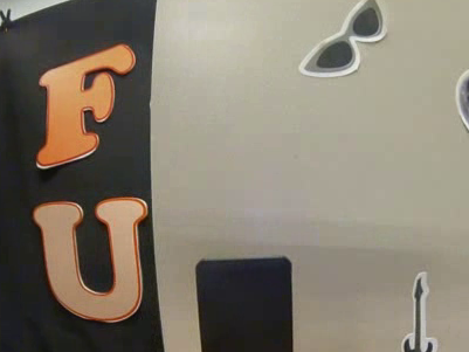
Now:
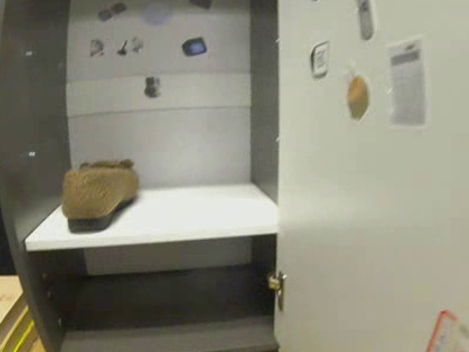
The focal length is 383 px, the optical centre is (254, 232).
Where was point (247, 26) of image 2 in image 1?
hidden
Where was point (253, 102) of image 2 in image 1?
hidden
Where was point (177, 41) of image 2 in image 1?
hidden
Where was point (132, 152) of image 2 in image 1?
hidden
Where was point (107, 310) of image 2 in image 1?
out of view
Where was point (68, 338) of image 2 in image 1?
out of view
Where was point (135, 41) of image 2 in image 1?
hidden
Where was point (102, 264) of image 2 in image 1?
out of view
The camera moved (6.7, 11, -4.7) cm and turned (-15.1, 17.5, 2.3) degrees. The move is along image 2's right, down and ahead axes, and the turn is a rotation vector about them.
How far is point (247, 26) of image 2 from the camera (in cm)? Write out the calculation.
Match in image 1: hidden, so can't triangulate
Estimated depth ≈ 61.2 cm
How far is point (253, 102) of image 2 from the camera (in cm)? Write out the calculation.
Match in image 1: hidden, so can't triangulate
Estimated depth ≈ 64.1 cm
